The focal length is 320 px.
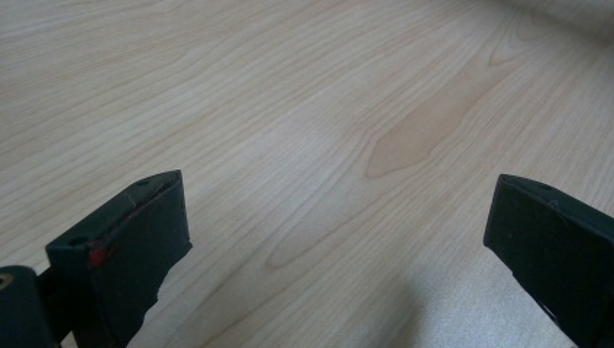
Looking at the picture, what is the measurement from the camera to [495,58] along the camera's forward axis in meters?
0.21

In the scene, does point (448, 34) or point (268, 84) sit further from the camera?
point (448, 34)

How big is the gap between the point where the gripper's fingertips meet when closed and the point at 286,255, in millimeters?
29

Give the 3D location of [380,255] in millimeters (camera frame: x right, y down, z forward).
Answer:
(28, 31, 120)

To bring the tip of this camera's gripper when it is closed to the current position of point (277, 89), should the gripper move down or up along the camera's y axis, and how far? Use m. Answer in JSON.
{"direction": "up", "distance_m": 0.054}

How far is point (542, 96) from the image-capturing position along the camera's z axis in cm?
18.6

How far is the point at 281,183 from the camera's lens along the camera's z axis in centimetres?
13.7

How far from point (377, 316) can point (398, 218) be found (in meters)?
0.04

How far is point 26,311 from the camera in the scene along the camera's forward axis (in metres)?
0.05

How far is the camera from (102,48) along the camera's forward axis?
18.5 centimetres

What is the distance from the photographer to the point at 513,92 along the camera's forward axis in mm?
187

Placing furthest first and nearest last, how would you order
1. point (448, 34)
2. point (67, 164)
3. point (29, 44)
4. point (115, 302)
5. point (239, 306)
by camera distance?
point (448, 34) > point (29, 44) > point (67, 164) > point (239, 306) > point (115, 302)

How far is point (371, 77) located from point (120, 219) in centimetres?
15.8

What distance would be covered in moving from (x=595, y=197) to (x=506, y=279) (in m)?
0.07

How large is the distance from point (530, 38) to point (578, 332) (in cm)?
23.1

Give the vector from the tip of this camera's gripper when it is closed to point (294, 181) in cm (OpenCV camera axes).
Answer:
(-1.5, -0.4, 2.4)

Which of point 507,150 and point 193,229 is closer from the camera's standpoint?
point 193,229

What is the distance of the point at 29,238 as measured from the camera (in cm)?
11.5

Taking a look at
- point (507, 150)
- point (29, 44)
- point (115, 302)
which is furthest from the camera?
point (29, 44)

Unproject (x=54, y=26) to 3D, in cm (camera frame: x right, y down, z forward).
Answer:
(-15.7, -9.1, 19.3)

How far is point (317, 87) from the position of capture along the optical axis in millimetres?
176

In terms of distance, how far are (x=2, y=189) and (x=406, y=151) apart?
0.17m

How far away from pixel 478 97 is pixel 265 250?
149 millimetres

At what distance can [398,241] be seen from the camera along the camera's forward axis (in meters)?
0.12

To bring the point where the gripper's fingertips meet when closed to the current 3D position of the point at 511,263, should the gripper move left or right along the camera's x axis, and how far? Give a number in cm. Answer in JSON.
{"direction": "right", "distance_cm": 4.5}

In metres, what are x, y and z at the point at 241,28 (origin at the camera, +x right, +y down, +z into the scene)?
(-0.044, -0.096, 0.206)
